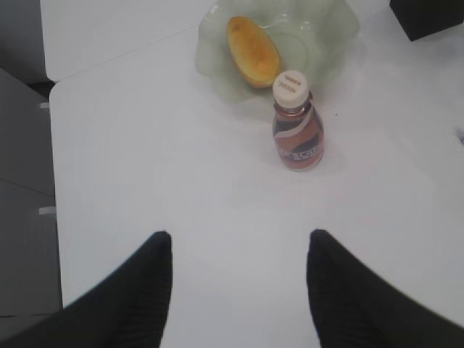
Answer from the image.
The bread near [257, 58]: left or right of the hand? Right
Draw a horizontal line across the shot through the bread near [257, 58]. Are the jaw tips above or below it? Below
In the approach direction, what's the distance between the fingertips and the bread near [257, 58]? 15.0 in
